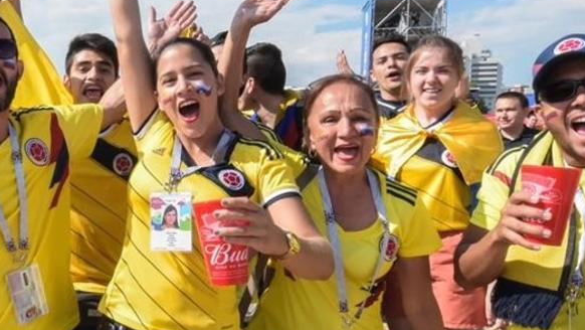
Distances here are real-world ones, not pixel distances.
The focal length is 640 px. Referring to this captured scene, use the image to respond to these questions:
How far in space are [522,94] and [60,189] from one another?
5654 millimetres

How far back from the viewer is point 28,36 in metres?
3.46

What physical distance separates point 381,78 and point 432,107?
3.36 ft

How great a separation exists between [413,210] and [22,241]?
1.59 meters

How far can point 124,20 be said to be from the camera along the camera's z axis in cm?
283

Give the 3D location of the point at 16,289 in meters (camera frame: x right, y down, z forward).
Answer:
(-1.05, 0.47, 2.33)

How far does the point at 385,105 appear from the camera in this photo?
4483 millimetres

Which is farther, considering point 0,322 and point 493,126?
point 493,126

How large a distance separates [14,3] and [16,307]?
6.32ft

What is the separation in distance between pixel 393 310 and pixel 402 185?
561 millimetres

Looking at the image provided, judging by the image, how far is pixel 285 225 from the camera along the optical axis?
90.8 inches

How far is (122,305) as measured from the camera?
7.90 feet

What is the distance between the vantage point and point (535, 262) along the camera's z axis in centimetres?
222

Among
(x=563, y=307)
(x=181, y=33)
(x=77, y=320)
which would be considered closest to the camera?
(x=563, y=307)

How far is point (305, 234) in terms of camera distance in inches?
88.9

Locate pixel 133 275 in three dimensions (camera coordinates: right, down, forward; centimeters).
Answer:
(-62, 43, 241)

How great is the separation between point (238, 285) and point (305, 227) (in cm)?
31

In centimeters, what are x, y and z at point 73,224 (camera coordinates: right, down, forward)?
(-110, 30, 313)

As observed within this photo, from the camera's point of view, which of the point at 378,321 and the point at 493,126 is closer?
the point at 378,321

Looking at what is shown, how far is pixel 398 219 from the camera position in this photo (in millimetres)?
2669

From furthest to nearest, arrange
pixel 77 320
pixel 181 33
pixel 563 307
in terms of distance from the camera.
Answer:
1. pixel 181 33
2. pixel 77 320
3. pixel 563 307

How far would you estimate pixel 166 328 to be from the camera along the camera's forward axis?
232cm
